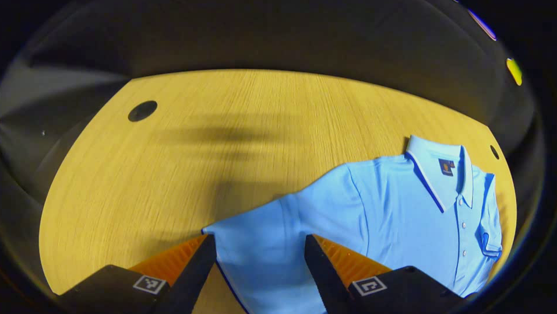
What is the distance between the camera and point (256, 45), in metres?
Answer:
0.248 metres
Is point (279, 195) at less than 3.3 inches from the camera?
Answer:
No
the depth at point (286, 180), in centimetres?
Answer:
17.5 centimetres
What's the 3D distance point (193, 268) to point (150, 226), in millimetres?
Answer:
90 millimetres
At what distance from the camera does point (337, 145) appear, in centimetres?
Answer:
20.5 centimetres
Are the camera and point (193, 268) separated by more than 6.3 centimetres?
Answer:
Yes
